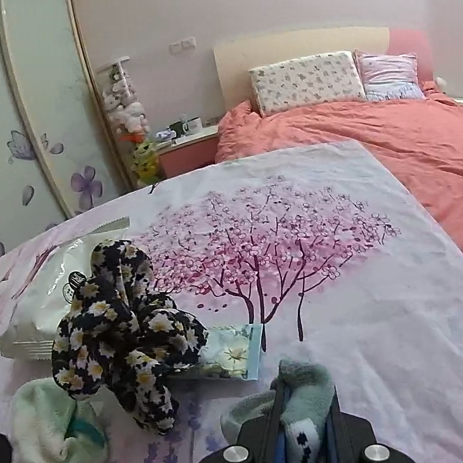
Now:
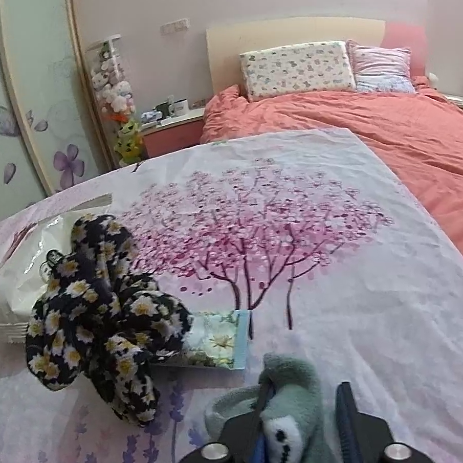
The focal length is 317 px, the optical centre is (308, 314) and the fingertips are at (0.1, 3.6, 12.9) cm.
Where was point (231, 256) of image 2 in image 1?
[245, 273]
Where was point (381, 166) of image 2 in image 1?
[388, 177]
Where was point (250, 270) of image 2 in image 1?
[263, 286]
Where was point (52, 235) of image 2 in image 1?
[74, 258]
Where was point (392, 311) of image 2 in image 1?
[398, 320]
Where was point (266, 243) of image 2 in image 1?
[278, 259]
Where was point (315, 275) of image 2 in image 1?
[325, 288]
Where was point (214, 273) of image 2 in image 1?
[229, 290]
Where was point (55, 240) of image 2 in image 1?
[77, 262]
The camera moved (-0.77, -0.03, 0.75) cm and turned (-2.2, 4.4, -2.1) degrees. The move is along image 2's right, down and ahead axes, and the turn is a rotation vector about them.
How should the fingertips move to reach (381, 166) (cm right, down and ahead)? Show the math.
Match in image 1: (388, 177)
Lens distortion: too large to triangulate
Depth by eye: about 27.1 cm
Right of the camera: about 6.9 cm
Down from the camera: about -14.1 cm
Offset = (right, down, depth) - fingertips = (6.9, -14.1, 27.1) - (0.1, 3.6, 12.9) = (6.8, -17.7, 14.2) cm
Would closing now pinch that exact spot? no
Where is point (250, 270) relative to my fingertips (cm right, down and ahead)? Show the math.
Match in image 1: (263, 286)
Lens distortion: small
With the camera's turn undone = (263, 286) rotated by (2.2, -4.4, 2.1) degrees = (239, 271)
Shift in x = 239 - 250 = -11 px
Pixels from centre = 239 - 308 = -69 px
Depth = (focal length * move right - pixels from centre * move ahead) / shift = (317 * (-0.77) - (-69) * 0.75) / (-11) = (-244.09 - (-51.75)) / (-11) = -192.34 / (-11) = 17.5 cm
Right of the camera = (x - centre x) * depth / focal length = (250 - 308) * 17.5 / 317 = -3.2 cm
Down from the camera = (y - centre y) * depth / focal length = (270 - 314) * 17.5 / 317 = -2.4 cm
Offset = (right, down, depth) - fingertips = (-3.2, -2.4, 17.5) - (0.1, 3.6, 12.9) = (-3.3, -6.0, 4.6) cm
Would closing now pinch that exact spot? no
